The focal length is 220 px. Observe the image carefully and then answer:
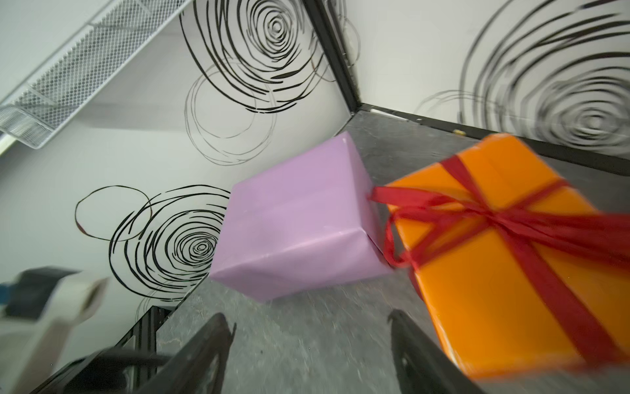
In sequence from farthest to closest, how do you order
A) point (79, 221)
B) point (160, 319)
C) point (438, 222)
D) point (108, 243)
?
1. point (160, 319)
2. point (108, 243)
3. point (79, 221)
4. point (438, 222)

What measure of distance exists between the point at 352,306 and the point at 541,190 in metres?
0.25

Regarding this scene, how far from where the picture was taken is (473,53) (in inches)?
13.18

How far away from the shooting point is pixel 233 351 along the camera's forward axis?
0.38 meters

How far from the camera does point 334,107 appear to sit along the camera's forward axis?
1.982 ft

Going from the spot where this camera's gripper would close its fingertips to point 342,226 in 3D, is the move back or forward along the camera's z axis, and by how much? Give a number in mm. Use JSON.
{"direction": "forward", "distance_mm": 156}

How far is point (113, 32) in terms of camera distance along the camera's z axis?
12.12 inches

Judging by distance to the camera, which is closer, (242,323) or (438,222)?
(438,222)

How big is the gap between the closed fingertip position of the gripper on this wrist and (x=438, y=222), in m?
0.18

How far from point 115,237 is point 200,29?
418 millimetres

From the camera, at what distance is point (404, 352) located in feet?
0.27

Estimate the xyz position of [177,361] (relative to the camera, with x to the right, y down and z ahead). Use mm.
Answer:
(-40, 47, 67)

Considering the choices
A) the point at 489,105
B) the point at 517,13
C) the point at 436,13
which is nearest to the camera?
the point at 517,13

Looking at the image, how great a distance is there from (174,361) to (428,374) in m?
0.08

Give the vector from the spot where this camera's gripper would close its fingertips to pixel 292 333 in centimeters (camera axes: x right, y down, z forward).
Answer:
(-2.6, 15.1, 25.2)

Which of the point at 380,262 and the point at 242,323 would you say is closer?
the point at 380,262

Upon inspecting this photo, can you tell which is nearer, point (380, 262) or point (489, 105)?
point (380, 262)

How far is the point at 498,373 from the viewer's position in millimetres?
151

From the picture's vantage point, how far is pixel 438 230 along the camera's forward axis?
0.697ft

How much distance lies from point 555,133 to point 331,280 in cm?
37.9

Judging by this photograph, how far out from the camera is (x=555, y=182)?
18.7 centimetres

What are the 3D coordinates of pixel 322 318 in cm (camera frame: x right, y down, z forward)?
(2.1, 17.5, 33.7)

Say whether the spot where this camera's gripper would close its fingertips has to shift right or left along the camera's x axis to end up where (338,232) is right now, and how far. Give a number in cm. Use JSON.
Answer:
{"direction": "right", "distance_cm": 3.4}

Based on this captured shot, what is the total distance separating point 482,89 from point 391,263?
1.080 ft

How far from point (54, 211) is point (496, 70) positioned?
75.7cm

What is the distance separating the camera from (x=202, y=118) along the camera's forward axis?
1.488 feet

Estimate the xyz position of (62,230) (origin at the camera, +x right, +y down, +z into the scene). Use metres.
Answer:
(-0.454, 0.059, 0.405)
